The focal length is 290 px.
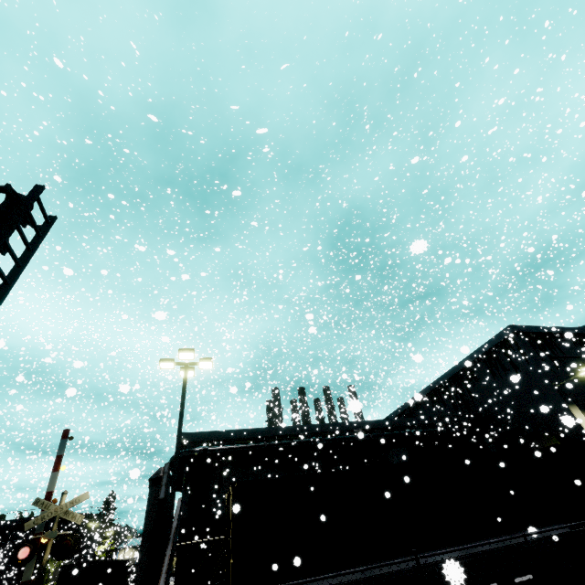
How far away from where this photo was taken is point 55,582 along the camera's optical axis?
48.4m

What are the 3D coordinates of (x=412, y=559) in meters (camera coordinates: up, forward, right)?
(-3.87, 4.23, 1.74)

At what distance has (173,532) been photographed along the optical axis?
145cm

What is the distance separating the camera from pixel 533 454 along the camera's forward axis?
39.1 feet

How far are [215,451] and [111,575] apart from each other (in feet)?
35.4

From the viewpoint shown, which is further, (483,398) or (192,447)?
(483,398)

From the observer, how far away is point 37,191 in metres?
6.19

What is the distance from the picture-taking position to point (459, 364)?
3391 centimetres

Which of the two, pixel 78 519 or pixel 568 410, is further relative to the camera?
pixel 568 410

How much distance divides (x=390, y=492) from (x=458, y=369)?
2911 centimetres

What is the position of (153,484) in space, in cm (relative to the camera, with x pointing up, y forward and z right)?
(-98, 149, -71)

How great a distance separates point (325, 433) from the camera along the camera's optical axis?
2798 cm

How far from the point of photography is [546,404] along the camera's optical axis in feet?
85.6

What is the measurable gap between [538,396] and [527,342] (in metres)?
4.92

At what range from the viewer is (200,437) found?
24562 millimetres

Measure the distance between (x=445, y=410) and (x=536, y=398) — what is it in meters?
11.6

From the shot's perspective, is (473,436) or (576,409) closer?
(576,409)

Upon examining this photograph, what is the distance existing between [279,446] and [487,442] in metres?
16.3

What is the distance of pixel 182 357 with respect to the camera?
1367cm

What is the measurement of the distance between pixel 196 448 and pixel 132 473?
21.1 metres

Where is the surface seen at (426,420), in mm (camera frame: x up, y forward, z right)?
(-12877, 29328, 13427)

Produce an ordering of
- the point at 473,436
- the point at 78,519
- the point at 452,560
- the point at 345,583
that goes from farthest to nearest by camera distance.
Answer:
the point at 473,436 > the point at 78,519 > the point at 345,583 > the point at 452,560

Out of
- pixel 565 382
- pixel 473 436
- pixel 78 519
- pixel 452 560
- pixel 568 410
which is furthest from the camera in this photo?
pixel 473 436
